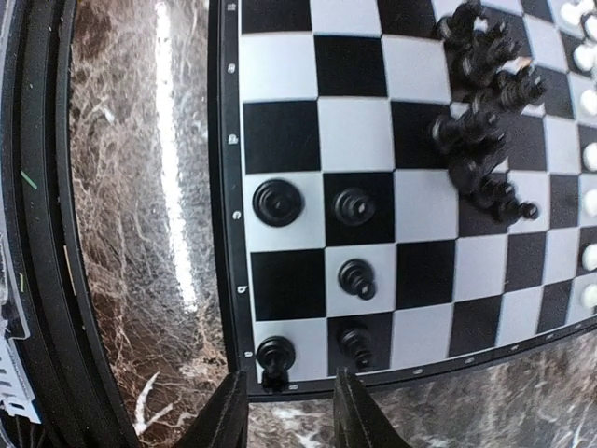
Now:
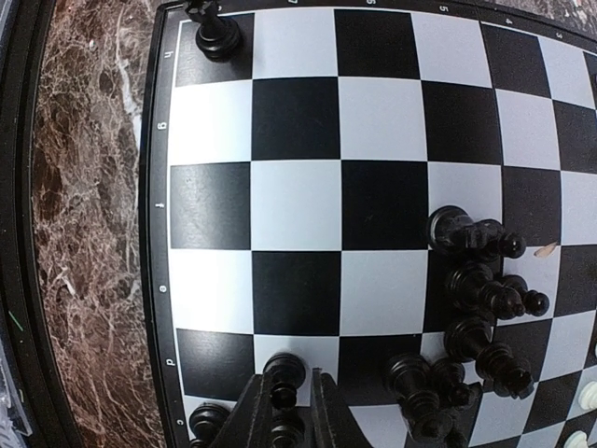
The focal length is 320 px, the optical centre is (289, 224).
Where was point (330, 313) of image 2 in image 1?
[379, 79]
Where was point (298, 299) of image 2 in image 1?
[353, 68]
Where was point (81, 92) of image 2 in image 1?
out of view
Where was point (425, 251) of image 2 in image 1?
[440, 43]
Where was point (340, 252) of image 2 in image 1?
[380, 36]
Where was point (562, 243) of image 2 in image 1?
[536, 61]
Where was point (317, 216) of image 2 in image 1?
[360, 13]
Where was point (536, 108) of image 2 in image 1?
out of view
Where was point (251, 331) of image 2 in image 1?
[315, 96]
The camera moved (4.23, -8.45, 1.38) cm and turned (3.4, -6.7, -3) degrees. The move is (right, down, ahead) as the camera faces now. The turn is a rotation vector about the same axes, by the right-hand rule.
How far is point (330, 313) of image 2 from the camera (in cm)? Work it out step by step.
Match in image 1: (379, 79)
Lens distortion: too large to triangulate
Depth: about 11.0 cm
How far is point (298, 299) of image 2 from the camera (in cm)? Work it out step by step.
Match in image 1: (353, 68)
Lens distortion: too large to triangulate
Depth: about 11.1 cm
